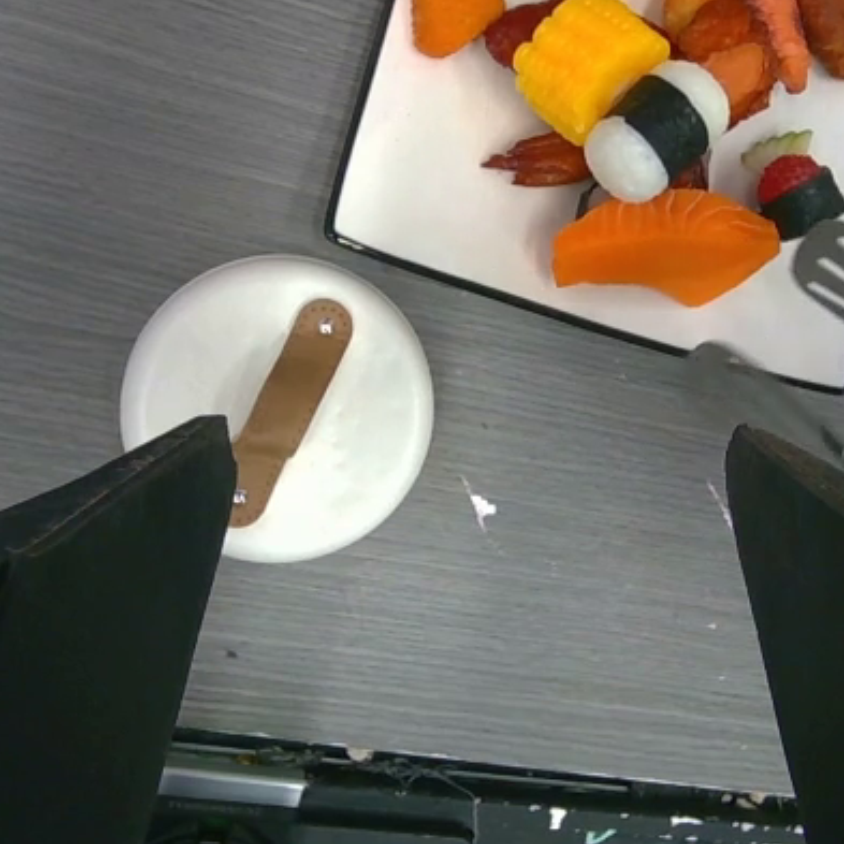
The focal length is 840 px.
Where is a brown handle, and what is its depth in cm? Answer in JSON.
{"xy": [321, 338], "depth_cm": 28.4}
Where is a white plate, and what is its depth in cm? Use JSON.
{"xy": [415, 200], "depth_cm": 30.2}
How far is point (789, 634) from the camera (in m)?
0.118
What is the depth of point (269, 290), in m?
0.284
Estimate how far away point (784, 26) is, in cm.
31.1
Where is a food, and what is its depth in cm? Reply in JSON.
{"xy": [840, 28], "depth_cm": 32.8}
